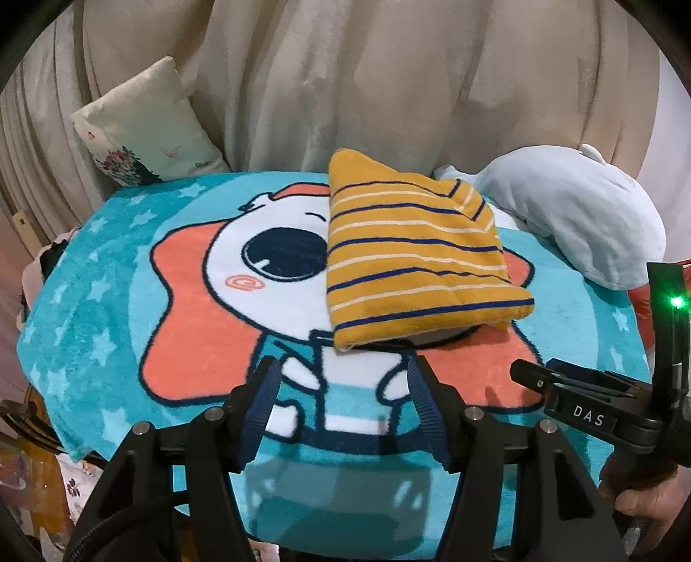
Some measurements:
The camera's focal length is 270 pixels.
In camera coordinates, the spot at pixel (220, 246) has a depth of 0.307 meters.
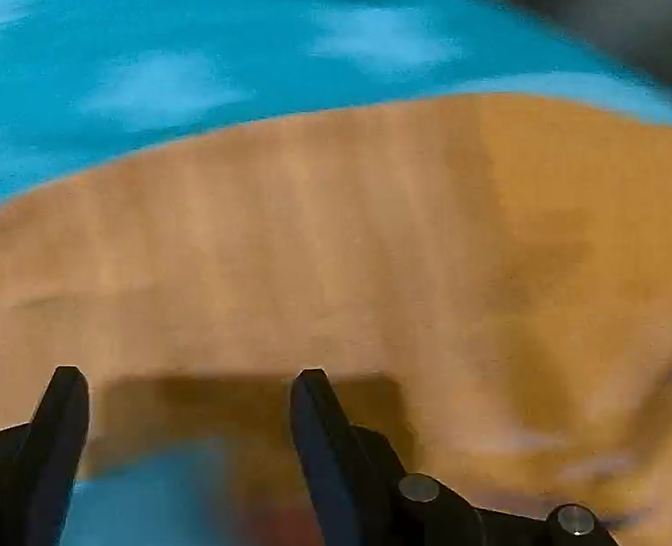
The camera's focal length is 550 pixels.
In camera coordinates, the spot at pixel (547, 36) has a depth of 0.230 meters.
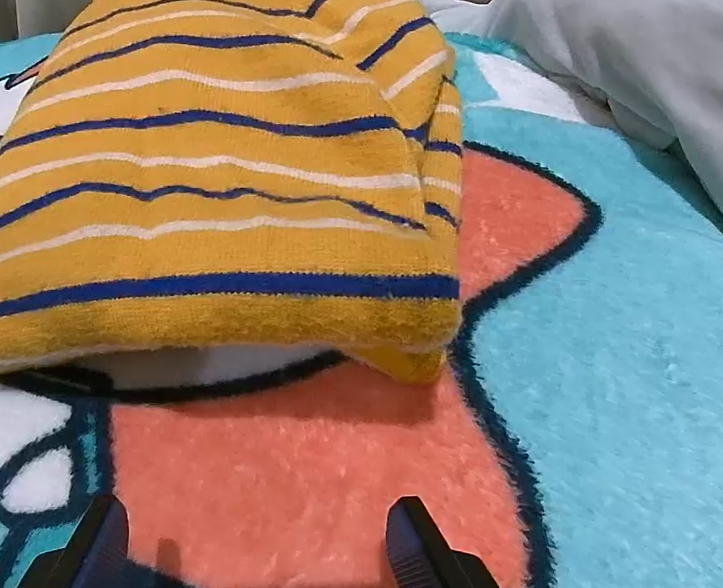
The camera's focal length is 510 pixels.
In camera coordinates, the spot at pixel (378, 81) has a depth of 0.190 meters.
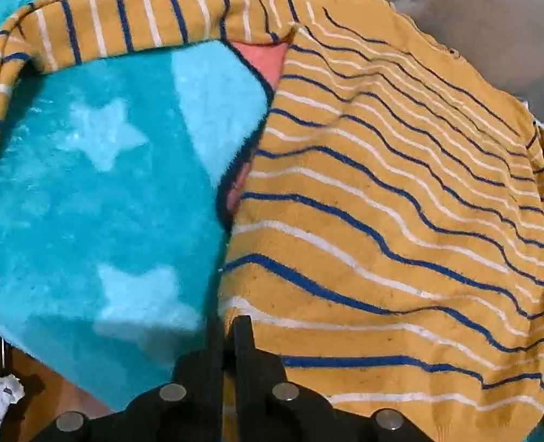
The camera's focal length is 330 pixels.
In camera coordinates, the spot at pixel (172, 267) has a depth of 0.156 meters.
